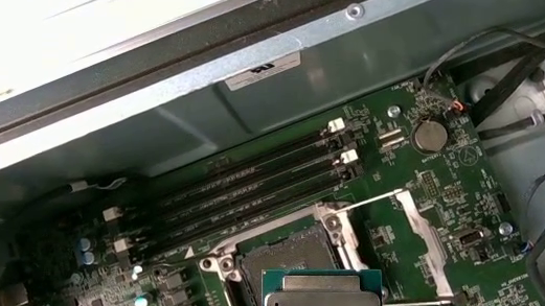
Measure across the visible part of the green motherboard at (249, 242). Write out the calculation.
Real span ≈ 31.0 cm
Opposite edges: (29, 257), (517, 226)
Span in the image = √((517 - 29)² + (257 - 226)²) = 489 px
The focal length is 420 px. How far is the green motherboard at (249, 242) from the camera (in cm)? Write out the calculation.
Depth = focal length × real span / span in the image = 420 × 31.0 / 489 = 26.6 cm
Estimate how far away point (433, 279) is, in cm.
25.5
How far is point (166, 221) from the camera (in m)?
0.26
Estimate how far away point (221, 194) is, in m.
0.26
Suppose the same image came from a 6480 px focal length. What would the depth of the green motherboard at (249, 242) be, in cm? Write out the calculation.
Depth = focal length × real span / span in the image = 6480 × 31.0 / 489 = 410.8 cm
